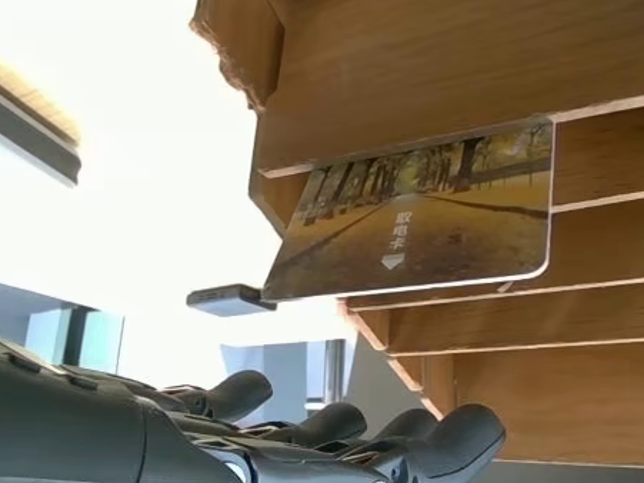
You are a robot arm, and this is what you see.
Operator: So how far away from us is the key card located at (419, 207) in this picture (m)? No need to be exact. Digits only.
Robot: 0.12
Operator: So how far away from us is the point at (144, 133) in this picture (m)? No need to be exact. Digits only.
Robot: 0.31
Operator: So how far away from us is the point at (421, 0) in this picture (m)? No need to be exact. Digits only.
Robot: 0.15
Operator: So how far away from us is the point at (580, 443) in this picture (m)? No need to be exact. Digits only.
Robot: 0.21
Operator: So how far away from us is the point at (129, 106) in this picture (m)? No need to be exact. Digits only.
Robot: 0.29
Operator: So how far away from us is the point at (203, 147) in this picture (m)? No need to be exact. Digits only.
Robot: 0.32
